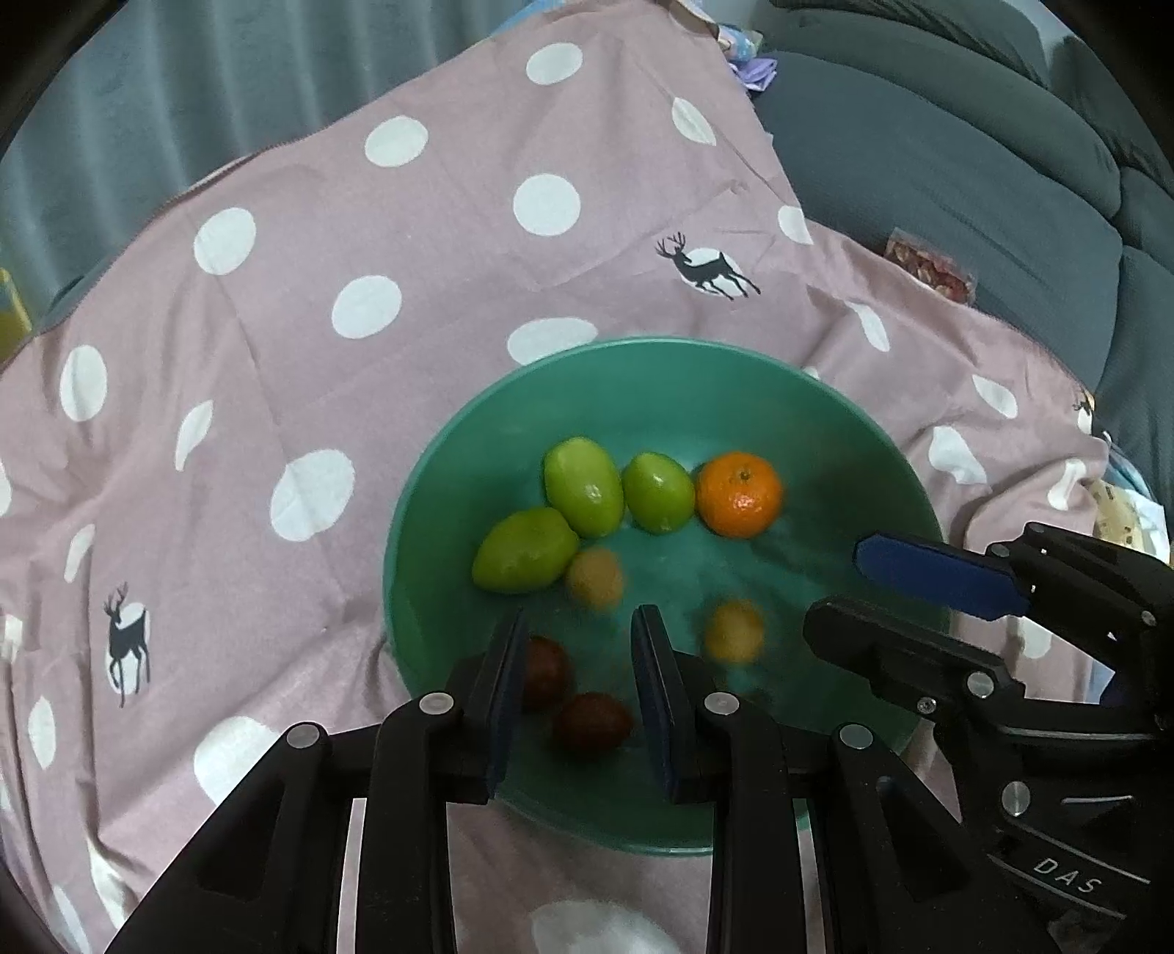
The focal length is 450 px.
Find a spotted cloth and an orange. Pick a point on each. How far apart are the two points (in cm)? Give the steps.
Spotted cloth: at (213, 442), depth ≈ 27.5 cm
Orange: at (739, 488), depth ≈ 20.2 cm
Difference across the image ≈ 37.7 cm
Depth difference = 27.5 - 20.2 = 7.3 cm
Straight-line distance = √(difference across the image² + depth difference²) = √(37.7² + 7.3²) = 38.4 cm
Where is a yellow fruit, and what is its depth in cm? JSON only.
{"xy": [735, 634], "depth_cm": 18.0}
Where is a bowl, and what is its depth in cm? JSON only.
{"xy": [690, 402], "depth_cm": 22.0}
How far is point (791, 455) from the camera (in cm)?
20.9
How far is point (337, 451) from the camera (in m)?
0.270
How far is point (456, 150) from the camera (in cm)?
34.3
